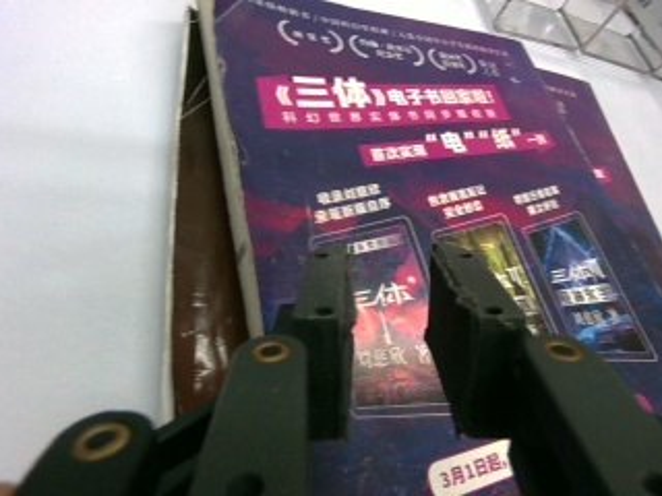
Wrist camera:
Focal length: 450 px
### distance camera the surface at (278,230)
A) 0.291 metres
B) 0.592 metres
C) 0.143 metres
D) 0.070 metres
C

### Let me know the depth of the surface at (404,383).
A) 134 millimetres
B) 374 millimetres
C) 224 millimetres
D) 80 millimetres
A

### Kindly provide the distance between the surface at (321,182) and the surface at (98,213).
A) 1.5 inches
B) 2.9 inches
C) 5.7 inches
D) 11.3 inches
B

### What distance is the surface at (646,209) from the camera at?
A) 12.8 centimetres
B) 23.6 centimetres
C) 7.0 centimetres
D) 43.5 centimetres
B

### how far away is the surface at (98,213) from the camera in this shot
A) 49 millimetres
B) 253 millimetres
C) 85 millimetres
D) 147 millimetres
D

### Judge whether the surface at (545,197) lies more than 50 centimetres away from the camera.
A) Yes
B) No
B

